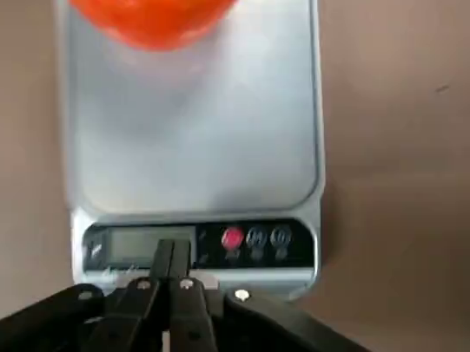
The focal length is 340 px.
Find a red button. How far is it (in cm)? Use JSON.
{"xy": [232, 237], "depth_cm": 20.7}
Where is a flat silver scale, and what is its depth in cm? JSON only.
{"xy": [192, 123], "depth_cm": 19.2}
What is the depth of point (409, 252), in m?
0.223
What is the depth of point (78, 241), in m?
0.209
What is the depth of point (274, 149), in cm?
19.1
